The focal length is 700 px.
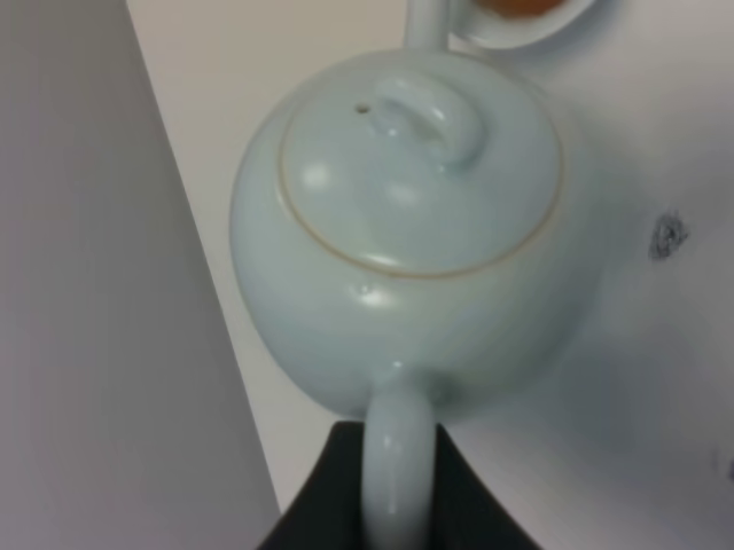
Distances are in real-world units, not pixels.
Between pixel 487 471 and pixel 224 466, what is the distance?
21.4cm

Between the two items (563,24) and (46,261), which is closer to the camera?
(563,24)

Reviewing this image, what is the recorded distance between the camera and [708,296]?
0.200 metres

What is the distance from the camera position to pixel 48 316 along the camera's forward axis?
0.382 metres

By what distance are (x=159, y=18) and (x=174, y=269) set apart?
15.5 centimetres

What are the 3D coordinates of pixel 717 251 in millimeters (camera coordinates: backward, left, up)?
(-196, -97, 6)

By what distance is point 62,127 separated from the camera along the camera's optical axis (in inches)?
15.59

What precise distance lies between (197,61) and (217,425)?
22.0 centimetres

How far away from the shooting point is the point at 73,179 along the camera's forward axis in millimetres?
396

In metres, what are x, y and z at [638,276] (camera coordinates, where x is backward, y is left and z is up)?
(-0.211, -0.081, -0.001)

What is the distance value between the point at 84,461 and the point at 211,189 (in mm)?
179

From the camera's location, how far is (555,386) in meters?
0.236

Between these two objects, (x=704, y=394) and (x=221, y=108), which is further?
(x=221, y=108)

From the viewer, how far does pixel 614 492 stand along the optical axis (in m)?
0.232

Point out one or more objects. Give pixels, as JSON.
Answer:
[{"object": "teapot", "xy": [414, 241]}]

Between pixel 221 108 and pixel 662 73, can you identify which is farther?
pixel 221 108

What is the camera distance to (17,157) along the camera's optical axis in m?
0.384

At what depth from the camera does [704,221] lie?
0.196 metres
